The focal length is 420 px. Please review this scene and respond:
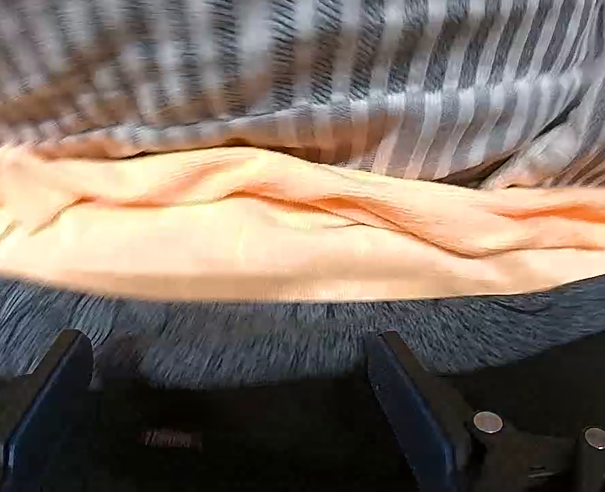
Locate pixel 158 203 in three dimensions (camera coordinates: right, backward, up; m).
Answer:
(-0.052, -0.145, 0.015)

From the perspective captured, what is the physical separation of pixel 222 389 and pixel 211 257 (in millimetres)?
45

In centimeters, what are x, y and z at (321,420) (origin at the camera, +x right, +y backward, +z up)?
(0.7, -12.0, -5.3)

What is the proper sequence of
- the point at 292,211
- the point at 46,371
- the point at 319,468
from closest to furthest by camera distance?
the point at 46,371, the point at 319,468, the point at 292,211

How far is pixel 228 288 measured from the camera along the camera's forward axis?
0.14 m

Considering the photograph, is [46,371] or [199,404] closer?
[46,371]

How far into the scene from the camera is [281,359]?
0.430ft

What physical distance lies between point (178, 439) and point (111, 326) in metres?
0.04

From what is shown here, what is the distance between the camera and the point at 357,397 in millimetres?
125

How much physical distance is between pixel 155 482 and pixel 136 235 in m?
0.09

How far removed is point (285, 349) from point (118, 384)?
5.5 centimetres

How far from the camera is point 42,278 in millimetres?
134

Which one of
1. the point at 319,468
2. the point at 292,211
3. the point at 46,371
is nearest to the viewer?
the point at 46,371

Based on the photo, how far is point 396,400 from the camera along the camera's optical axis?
9.9 cm

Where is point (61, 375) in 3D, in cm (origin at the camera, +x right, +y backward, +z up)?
(-5.6, -8.5, -3.2)

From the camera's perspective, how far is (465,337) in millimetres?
140

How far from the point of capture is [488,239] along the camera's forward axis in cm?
14.9

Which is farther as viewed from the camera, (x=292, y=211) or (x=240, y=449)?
(x=292, y=211)

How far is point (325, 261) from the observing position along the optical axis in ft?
0.47

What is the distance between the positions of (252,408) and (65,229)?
0.310 ft

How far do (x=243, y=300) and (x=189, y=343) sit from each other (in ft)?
0.08

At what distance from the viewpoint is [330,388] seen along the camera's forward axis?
12.6 centimetres

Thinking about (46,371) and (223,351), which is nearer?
(46,371)
